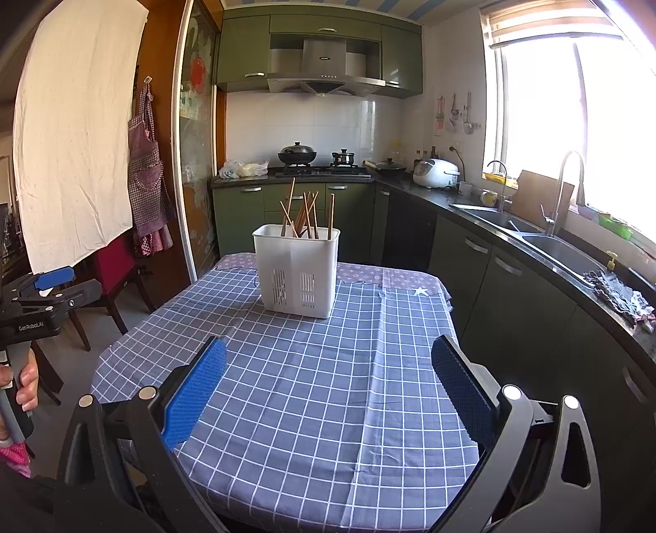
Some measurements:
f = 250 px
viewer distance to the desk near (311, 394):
32 centimetres
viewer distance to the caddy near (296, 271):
42 centimetres
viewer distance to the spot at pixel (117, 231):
94 centimetres
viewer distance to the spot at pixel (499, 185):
124 centimetres
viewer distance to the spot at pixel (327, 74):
151 centimetres
